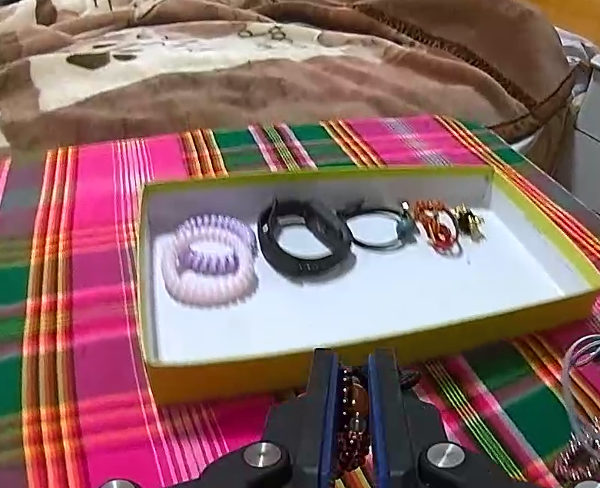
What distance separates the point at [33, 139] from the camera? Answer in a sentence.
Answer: The range from the camera to the point at [33, 139] is 52.1 cm.
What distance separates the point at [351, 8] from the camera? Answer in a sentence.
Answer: The range from the camera to the point at [351, 8] is 101.9 cm.
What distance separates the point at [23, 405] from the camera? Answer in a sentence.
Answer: The range from the camera to the point at [23, 405] is 19.8 cm.
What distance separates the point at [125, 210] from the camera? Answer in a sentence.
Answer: The range from the camera to the point at [125, 210] is 33.0 cm.
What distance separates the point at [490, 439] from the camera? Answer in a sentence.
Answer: The range from the camera to the point at [490, 439] is 20.9 cm.
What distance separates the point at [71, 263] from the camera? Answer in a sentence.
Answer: The range from the camera to the point at [71, 263] is 28.1 cm.
